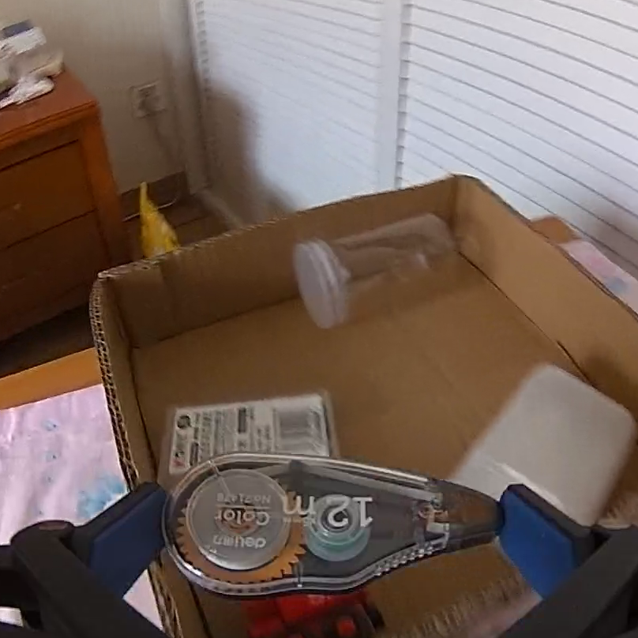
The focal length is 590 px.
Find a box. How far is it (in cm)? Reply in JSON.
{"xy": [117, 377], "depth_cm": 27.4}
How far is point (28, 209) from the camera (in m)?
0.935
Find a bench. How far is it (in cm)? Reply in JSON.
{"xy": [2, 392], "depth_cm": 34.8}
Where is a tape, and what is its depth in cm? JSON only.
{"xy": [262, 523], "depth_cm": 13.9}
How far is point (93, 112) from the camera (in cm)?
89.2
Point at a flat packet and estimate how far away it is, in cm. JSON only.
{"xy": [254, 425], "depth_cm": 29.2}
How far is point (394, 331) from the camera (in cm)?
36.1
